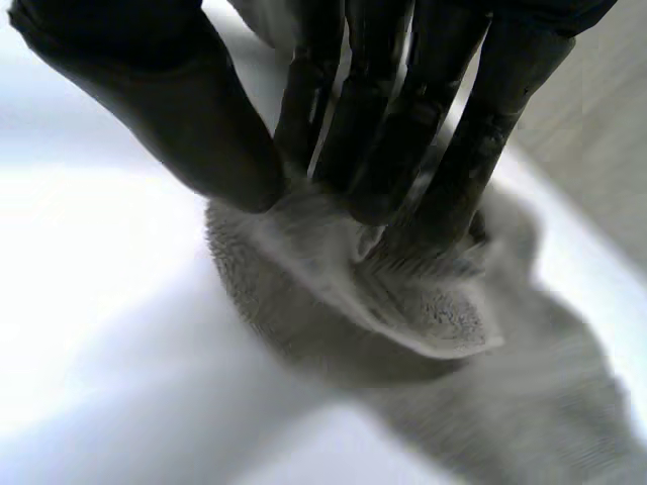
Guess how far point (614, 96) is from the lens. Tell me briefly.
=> Looking through the camera, point (614, 96) is about 57.9 centimetres away.
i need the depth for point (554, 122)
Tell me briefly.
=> The distance from the camera to point (554, 122) is 64.3 centimetres.
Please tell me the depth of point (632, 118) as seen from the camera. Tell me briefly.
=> The range from the camera to point (632, 118) is 56.7 centimetres.
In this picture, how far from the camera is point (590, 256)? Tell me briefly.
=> The range from the camera to point (590, 256) is 53.8 centimetres.
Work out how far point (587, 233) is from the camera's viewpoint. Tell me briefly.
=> The range from the camera to point (587, 233) is 59.0 centimetres.
